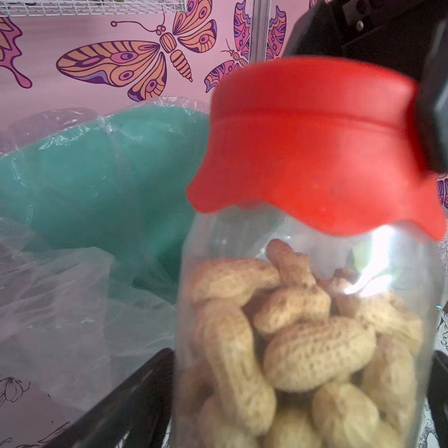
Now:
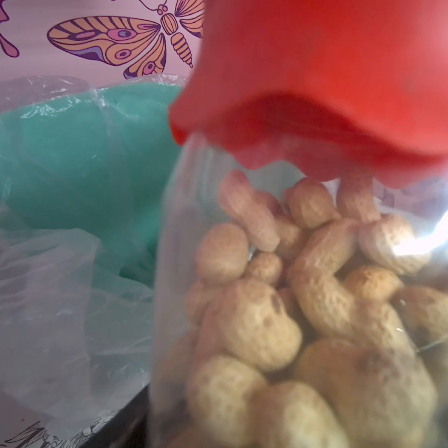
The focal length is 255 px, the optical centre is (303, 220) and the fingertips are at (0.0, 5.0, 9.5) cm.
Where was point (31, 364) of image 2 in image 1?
[61, 365]
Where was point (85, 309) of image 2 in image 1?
[104, 317]
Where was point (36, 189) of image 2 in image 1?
[55, 211]
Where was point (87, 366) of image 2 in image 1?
[108, 366]
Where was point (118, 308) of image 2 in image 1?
[131, 316]
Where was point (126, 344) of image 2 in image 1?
[139, 346]
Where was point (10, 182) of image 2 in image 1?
[32, 207]
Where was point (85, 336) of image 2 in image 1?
[105, 340]
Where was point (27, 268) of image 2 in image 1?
[54, 284]
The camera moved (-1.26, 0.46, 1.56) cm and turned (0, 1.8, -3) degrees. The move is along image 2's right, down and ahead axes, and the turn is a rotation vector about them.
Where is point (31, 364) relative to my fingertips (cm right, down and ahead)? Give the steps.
Match in image 1: (61, 365)
Lens distortion: small
Corrected for the turn = (61, 365) rotated by (0, -1.8, 3) degrees = (38, 356)
Disparity in y = 356 - 364 = -8 px, too small to triangulate
Estimated depth: about 9.5 cm
Right of the camera: about -10.2 cm
Down from the camera: about 5.1 cm
From the fingertips = (right, down, depth) - fingertips = (-10.2, 5.1, 9.5) - (0.0, 5.0, 9.5) = (-10.2, 0.1, 0.0) cm
Between the fingers? no
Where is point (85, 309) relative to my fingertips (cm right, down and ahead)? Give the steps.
Match in image 1: (104, 317)
Lens distortion: small
Corrected for the turn = (104, 317) rotated by (0, -1.8, 3) degrees = (86, 308)
Disparity in x = 86 - 85 = 1 px, too small to triangulate
Estimated depth: about 10.6 cm
Right of the camera: about -9.1 cm
Down from the camera: about 3.5 cm
From the fingertips = (right, down, depth) - fingertips = (-9.1, 3.5, 10.6) - (0.0, 5.0, 9.5) = (-9.1, -1.5, 1.1) cm
Between the fingers? no
